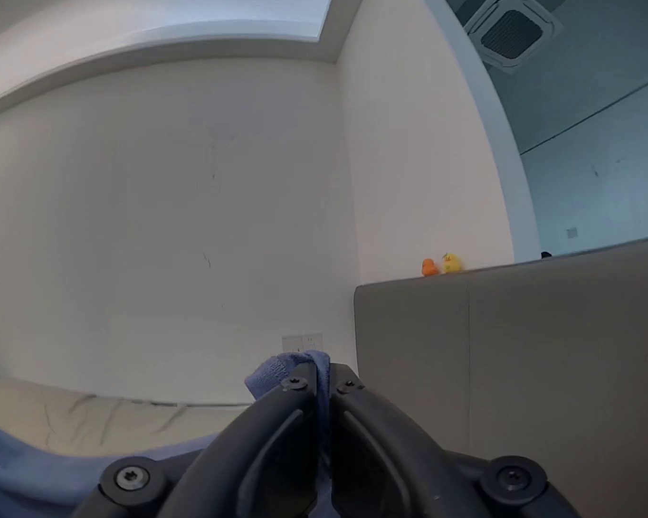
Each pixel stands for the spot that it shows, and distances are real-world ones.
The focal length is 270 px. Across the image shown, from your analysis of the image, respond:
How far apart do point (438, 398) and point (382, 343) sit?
0.342m

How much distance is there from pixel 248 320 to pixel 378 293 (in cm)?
56.0

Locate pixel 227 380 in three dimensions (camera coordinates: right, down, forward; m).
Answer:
(-0.415, 0.522, 1.039)

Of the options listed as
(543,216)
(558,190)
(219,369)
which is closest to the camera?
(219,369)

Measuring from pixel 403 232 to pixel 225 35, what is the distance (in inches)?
57.07

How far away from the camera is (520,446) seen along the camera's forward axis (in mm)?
301

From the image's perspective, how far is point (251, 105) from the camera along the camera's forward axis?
123.1 cm

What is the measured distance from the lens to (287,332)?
44.39 inches

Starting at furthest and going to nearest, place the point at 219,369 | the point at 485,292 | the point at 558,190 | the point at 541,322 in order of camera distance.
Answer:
the point at 558,190 → the point at 219,369 → the point at 485,292 → the point at 541,322

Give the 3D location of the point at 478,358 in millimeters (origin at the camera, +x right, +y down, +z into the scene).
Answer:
(295, 191, 440)

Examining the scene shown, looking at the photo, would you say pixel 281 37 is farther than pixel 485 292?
Yes

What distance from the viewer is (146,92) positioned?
110.9cm

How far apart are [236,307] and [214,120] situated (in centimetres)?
92.8

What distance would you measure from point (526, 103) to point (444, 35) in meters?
4.793

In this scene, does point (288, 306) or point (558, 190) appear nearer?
point (288, 306)

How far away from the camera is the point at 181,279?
105.4cm

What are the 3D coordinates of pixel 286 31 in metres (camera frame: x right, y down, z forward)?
(-0.231, -1.399, 1.256)

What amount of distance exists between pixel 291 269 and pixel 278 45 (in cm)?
128.6

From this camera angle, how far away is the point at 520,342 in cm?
34.6

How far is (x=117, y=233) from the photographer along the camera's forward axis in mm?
1004

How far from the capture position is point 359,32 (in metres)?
1.015

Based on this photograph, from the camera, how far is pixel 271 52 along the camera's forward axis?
1.269m

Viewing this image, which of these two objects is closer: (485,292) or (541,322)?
(541,322)
